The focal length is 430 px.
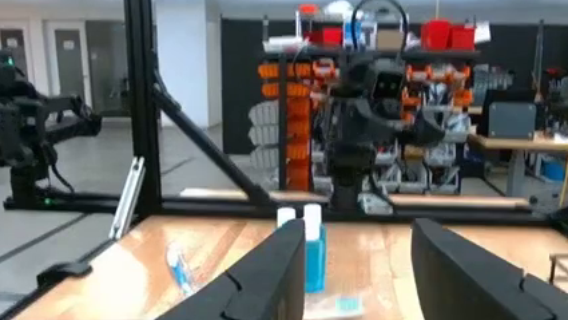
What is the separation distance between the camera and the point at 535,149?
200.7 cm

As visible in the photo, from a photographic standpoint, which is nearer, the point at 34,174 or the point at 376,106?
the point at 376,106

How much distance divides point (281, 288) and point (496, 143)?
2.236 meters

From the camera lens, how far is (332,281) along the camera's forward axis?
1.788 ft

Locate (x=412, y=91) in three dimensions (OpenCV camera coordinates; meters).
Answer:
(0.687, -0.363, 2.256)

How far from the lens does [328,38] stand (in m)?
2.348

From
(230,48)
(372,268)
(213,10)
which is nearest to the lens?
(372,268)

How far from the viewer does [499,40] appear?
177.86 inches

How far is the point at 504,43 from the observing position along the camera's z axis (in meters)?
4.504

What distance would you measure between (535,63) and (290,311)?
5.223 metres

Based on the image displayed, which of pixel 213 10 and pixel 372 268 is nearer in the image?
pixel 372 268

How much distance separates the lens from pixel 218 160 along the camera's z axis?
766 millimetres

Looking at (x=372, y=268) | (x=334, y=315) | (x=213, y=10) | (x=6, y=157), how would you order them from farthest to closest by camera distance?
(x=213, y=10) > (x=6, y=157) > (x=372, y=268) > (x=334, y=315)

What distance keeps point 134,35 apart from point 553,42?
4.894m

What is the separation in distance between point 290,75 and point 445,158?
42.43 inches

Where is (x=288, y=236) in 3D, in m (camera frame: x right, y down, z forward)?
(0.001, 0.016, 0.092)

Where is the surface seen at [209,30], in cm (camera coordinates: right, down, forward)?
(-88.9, -156.4, 529.1)

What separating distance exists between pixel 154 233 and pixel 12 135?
279mm

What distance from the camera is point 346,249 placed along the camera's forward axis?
63.8 cm

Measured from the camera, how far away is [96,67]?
5.314m

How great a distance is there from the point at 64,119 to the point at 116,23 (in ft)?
16.182

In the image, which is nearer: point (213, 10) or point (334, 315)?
point (334, 315)

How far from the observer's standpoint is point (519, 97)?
83.25 inches
